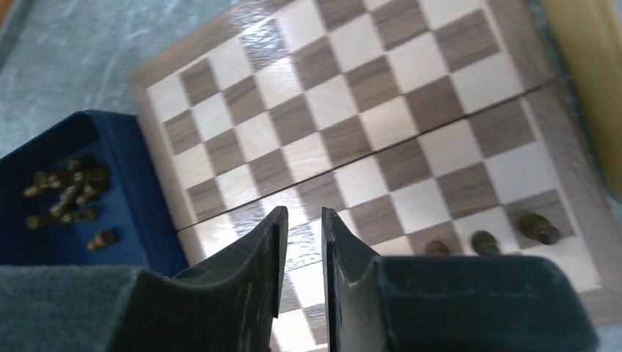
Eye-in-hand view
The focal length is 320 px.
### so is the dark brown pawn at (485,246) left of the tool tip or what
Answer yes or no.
No.

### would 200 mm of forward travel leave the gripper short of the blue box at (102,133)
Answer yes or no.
No.

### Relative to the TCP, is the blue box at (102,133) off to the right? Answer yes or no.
No.

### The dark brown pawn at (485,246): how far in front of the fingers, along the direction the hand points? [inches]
Approximately 0.4 in.

